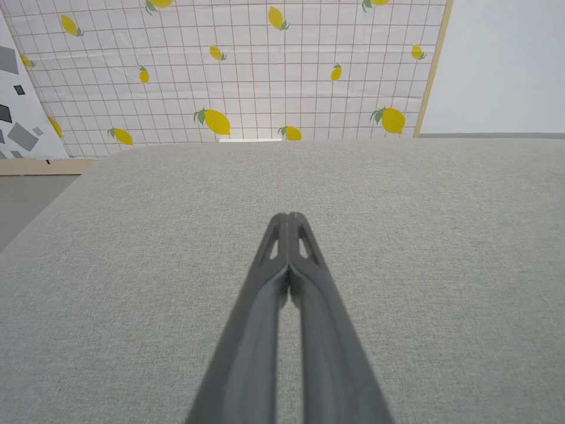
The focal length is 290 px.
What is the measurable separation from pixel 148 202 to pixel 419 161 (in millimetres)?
362

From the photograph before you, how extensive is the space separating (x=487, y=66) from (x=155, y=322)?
1.314 metres

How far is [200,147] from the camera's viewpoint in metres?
0.466

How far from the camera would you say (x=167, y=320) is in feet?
0.732

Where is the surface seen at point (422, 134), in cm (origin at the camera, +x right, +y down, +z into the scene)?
(57.4, -32.0, 117.5)

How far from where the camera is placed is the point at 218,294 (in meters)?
0.239

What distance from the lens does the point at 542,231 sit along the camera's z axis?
28.4 cm

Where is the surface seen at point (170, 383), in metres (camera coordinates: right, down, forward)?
(-0.075, 0.115, 0.191)

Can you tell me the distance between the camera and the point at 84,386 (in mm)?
190

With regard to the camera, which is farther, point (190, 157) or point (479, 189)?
point (190, 157)

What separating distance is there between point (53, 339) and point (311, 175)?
303 mm

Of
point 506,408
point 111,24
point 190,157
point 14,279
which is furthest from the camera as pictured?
point 111,24

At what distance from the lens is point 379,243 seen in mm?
275

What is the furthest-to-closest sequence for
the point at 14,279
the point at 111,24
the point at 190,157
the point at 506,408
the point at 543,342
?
1. the point at 111,24
2. the point at 190,157
3. the point at 14,279
4. the point at 543,342
5. the point at 506,408

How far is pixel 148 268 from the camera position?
0.262 m

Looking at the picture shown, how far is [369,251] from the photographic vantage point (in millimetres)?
267

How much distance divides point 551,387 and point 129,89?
1079mm

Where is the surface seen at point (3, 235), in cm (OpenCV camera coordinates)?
(-85.6, 7.3, 83.5)

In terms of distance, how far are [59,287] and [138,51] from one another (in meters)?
0.805

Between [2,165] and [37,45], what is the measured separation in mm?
542

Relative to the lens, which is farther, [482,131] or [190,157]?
[482,131]

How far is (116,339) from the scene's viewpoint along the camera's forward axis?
21.3 centimetres

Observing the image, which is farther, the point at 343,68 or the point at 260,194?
the point at 343,68
